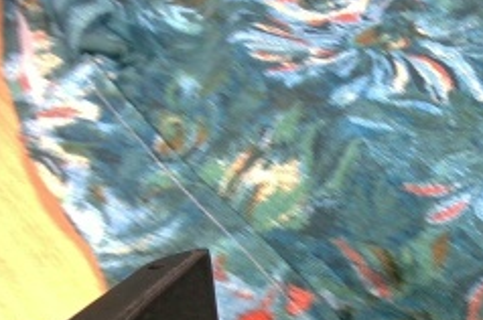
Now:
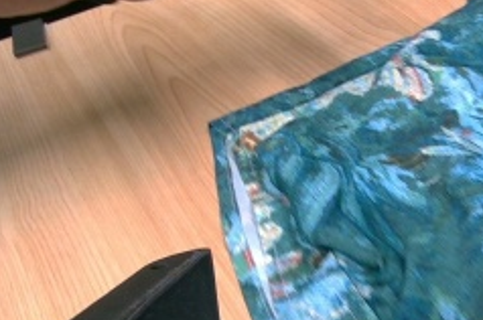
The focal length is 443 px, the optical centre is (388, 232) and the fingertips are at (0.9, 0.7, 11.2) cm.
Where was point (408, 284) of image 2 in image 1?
[152, 65]
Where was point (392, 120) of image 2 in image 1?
out of view
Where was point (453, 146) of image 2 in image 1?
out of view
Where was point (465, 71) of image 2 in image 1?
out of view
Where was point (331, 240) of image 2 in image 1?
[89, 41]
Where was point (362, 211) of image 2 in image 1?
[131, 31]
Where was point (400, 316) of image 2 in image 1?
[139, 85]
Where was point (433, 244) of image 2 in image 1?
[194, 49]
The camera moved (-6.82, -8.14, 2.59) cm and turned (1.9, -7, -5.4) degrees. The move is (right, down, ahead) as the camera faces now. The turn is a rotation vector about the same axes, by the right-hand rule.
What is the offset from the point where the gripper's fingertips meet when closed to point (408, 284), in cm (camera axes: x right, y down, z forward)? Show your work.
Match in image 1: (152, 65)
Lens distortion: small
Corrected for the turn = (152, 65) rotated by (-1.9, 7, 5.4) degrees = (234, 72)
Parallax in y = 72 − 284 = -212 px
Pixels from centre = 72 − 232 = -160 px
Depth = (focal length × move down − pixels from centre × move ahead) / parallax = (443 × (-8.14) − (-160) × 2.59) / (-212) = (-3606.02 − (-414.4)) / (-212) = -3191.62 / (-212) = 15.1 cm
Right of the camera = (x − centre x) × depth / focal length = (408 − 388) × 15.1 / 443 = 0.7 cm
Down from the camera = (y − centre y) × depth / focal length = (284 − 232) × 15.1 / 443 = 1.8 cm
From the fingertips = (right, down, depth) − fingertips = (0.7, 1.8, 15.1) − (0.9, 0.7, 11.2) = (-0.2, 1.1, 3.9) cm
Between the fingers? no
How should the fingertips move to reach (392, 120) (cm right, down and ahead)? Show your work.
Match in image 1: out of view, so can't triangulate
Depth by eye ≈ 22.0 cm
Right of the camera = (x − centre x) × depth / focal length = (392 − 388) × 22.0 / 443 = 0.2 cm
Down from the camera = (y − centre y) × depth / focal length = (120 − 232) × 22.0 / 443 = -5.6 cm
From the fingertips = (right, down, depth) − fingertips = (0.2, -5.6, 22.0) − (0.9, 0.7, 11.2) = (-0.7, -6.3, 10.8) cm
Between the fingers? no
